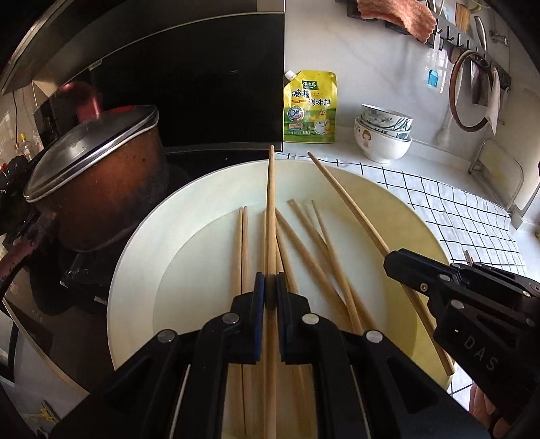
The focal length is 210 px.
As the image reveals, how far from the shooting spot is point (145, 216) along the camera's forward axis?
183mm

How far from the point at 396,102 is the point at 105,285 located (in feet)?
2.135

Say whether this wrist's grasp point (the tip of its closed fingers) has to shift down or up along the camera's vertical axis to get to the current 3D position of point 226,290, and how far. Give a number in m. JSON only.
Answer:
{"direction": "down", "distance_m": 0.025}

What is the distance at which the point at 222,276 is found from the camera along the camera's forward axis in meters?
0.191

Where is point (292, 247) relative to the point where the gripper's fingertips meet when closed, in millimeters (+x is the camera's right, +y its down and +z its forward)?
(24, -13, 84)

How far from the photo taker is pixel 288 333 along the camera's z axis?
7.4 cm

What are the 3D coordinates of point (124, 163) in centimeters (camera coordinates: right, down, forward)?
(-12.7, -5.5, 14.2)

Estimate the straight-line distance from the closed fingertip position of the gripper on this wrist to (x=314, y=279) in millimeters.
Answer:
74

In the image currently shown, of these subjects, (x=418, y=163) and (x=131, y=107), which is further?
(x=418, y=163)

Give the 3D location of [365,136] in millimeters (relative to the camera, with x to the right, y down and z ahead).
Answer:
(193, -182, 358)

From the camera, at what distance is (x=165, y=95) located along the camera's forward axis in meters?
0.334

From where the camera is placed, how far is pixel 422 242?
0.166 metres

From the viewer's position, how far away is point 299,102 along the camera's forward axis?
393 mm

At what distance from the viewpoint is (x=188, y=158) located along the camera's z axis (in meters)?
0.402

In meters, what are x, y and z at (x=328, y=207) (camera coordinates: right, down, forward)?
(0.072, -0.023, 0.249)

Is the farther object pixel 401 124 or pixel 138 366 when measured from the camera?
pixel 401 124

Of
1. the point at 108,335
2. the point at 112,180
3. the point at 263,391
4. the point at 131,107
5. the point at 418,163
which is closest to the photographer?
the point at 108,335

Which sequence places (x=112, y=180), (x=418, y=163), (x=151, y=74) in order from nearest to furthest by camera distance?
1. (x=112, y=180)
2. (x=151, y=74)
3. (x=418, y=163)

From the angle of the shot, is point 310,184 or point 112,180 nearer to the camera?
point 112,180

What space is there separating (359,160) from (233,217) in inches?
12.39

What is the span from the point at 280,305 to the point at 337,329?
1.19 inches

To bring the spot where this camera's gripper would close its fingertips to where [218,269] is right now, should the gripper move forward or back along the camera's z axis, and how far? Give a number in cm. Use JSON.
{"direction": "forward", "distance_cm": 6.6}

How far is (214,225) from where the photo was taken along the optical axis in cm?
23.4

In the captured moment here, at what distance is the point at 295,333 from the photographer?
0.075 meters

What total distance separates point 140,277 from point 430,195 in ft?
1.570

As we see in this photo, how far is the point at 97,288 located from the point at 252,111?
1.306 feet

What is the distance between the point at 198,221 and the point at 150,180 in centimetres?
7.3
